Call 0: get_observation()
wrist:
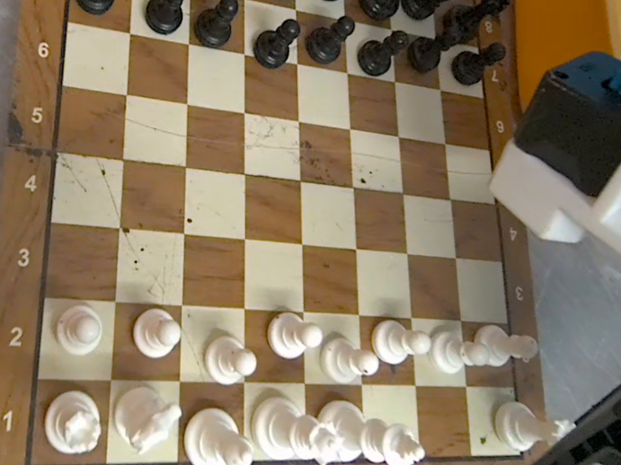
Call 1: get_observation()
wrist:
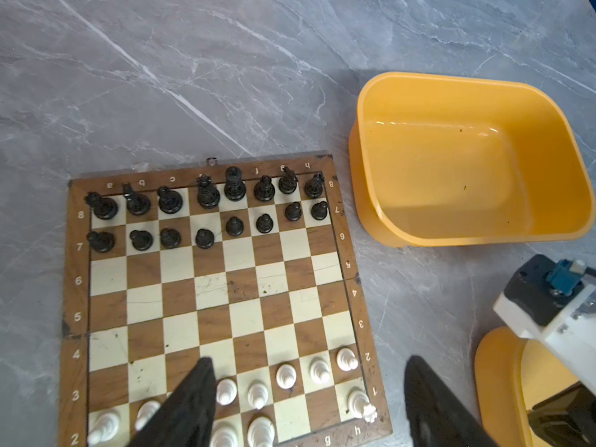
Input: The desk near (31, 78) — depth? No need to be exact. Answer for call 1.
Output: 12 in
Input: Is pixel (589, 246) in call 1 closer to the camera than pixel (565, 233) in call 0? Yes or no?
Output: No
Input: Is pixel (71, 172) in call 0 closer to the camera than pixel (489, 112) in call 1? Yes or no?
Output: Yes
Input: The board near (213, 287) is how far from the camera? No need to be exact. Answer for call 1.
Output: 10 in
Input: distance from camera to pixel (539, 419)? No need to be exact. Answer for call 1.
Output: 10 in
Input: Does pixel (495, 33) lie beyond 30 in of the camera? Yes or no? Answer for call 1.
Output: No
